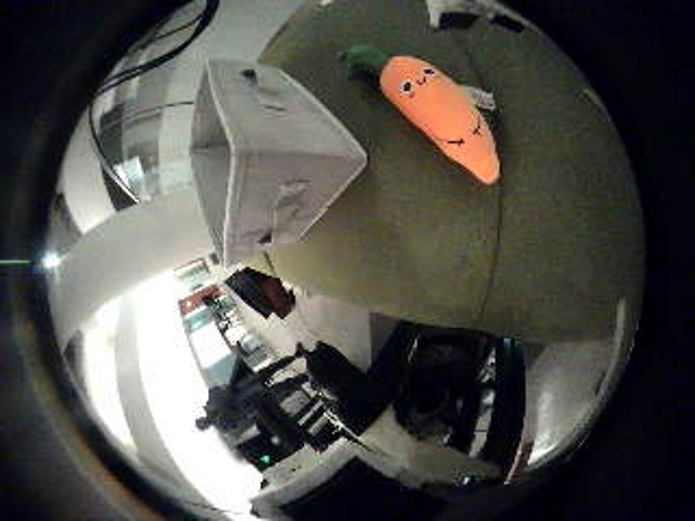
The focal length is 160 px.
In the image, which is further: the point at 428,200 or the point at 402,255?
the point at 402,255

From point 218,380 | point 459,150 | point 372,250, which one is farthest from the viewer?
point 218,380

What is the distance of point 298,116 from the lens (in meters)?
0.139

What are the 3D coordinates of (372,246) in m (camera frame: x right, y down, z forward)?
(0.044, -0.017, 0.257)

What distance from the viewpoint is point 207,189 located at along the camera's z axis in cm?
25.9

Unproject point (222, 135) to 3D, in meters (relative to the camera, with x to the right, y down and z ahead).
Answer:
(-0.300, -0.299, 0.278)

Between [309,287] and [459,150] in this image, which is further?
[309,287]

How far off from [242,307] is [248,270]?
11.937 ft

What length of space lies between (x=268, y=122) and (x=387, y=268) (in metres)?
0.241

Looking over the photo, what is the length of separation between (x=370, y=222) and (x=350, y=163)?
0.309 ft

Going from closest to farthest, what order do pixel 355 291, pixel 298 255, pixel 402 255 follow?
pixel 402 255 < pixel 355 291 < pixel 298 255

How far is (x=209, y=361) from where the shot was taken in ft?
12.083

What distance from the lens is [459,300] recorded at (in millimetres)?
202

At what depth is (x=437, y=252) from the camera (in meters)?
0.200

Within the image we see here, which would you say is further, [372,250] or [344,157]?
[372,250]

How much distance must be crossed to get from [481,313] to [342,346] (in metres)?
1.342

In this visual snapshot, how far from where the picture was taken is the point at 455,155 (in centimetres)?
11.8

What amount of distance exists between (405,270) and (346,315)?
0.966 meters

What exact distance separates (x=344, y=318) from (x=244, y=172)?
1161 millimetres

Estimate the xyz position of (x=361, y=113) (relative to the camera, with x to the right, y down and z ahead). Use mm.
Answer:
(24, -199, 180)

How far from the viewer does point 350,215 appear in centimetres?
26.0

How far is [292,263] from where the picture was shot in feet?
1.401

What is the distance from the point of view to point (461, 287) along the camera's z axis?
19.4cm
